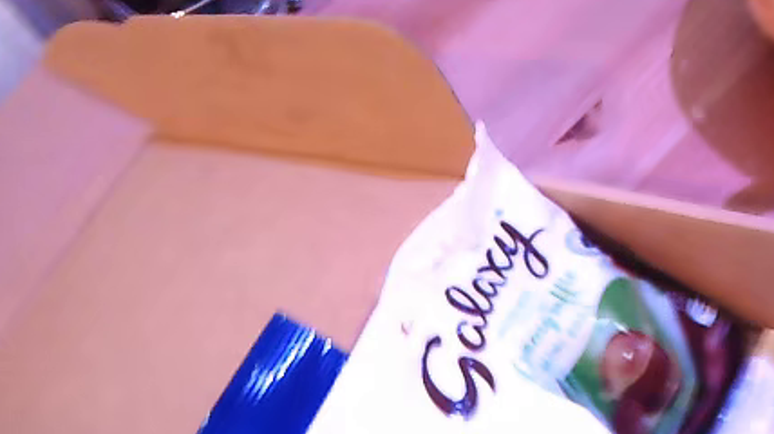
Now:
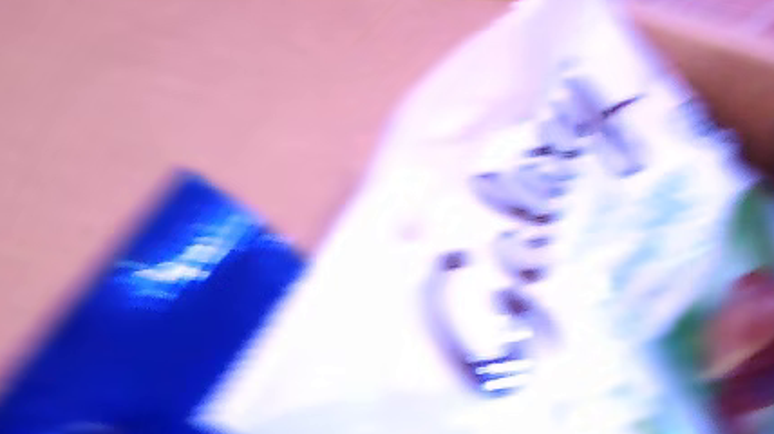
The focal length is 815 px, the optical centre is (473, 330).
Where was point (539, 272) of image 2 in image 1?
[484, 344]
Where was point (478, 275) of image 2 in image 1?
[448, 350]
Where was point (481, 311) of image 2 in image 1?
[452, 371]
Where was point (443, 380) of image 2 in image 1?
[433, 411]
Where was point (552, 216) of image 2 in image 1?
[491, 309]
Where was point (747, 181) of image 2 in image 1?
[617, 275]
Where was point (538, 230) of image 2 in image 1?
[482, 319]
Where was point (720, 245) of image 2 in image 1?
[599, 316]
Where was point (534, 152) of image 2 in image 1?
[478, 275]
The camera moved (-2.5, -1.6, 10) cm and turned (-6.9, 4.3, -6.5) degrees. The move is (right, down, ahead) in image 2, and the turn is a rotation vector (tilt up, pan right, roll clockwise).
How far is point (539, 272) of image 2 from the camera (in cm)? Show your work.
Match in image 1: (484, 344)
Lens distortion: small
Corrected for the turn = (484, 344) rotated by (6.9, -4.3, 6.5) degrees = (427, 243)
Disparity in x = 427 - 539 = -112 px
Pixels from centre = 427 - 473 = -46 px
Depth = (focal length * move right - pixels from centre * move ahead) / disparity = (815 * (-2.5) - (-46) * 10) / (-112) = (-2037.5 - (-460)) / (-112) = -1577.5 / (-112) = 14.1 cm
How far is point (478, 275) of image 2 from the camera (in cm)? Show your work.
Match in image 1: (448, 350)
Lens distortion: small
Corrected for the turn = (448, 350) rotated by (6.9, -4.3, 6.5) degrees = (390, 245)
Disparity in x = 390 - 478 = -88 px
Pixels from centre = 390 - 473 = -83 px
Depth = (focal length * move right - pixels from centre * move ahead) / disparity = (815 * (-2.5) - (-83) * 10) / (-88) = (-2037.5 - (-830)) / (-88) = -1207.5 / (-88) = 13.7 cm
